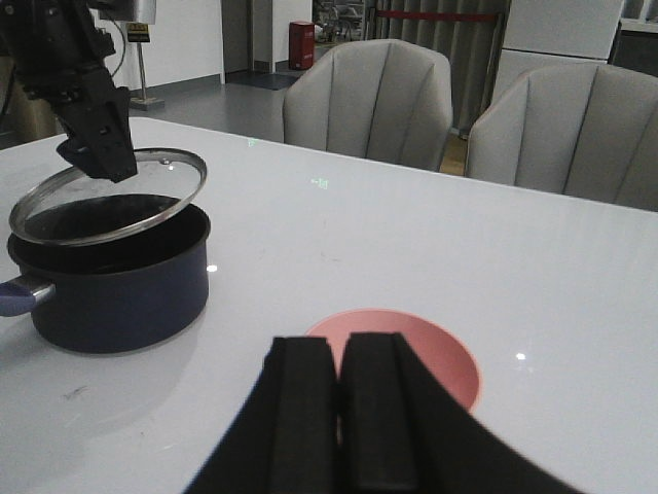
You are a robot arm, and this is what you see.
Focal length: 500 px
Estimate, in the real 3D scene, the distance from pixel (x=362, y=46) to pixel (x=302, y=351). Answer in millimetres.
1441
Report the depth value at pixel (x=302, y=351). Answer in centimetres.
10.3
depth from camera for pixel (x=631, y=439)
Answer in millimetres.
392
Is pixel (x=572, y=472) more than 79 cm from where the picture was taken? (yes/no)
No.
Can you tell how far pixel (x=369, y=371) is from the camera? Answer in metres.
0.098
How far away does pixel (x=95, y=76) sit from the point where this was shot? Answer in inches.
14.9
